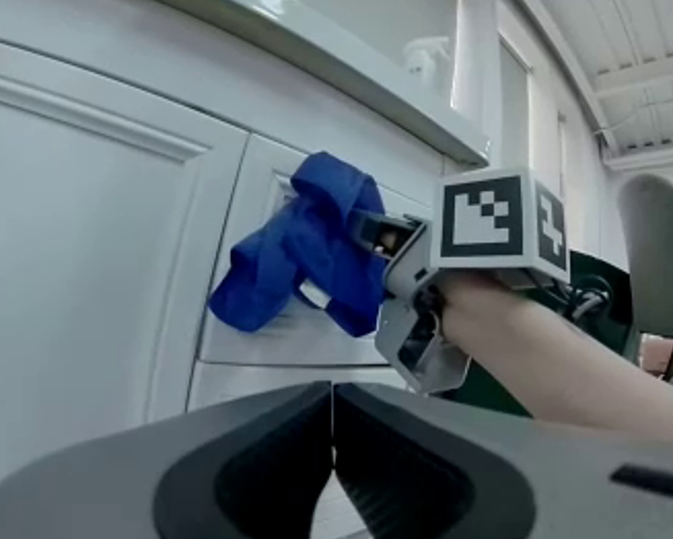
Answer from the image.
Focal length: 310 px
1. Along the viewing direction, how far away is the point at (227, 354)? Tell me briefly.
The depth is 0.281 m.
2. How much more depth does the point at (338, 97) have than the point at (313, 270)? Tell me briefly.
Approximately 0.058 m.
3. camera to the point at (291, 206) longer than camera to the point at (422, 208)? Write 1 for yes and 0 for no.
0
4. What's the distance to the point at (231, 326) from the camera position? Tell me briefly.
The camera is 0.267 m from the point at (231, 326).
5. So how far away from us is the point at (217, 120) in this picture? Tell me briefly.
0.264 m or so.
6. What is the Euclidean distance between the point at (291, 206) and the point at (227, 354)? Tell me briefly.
About 0.153 m apart.
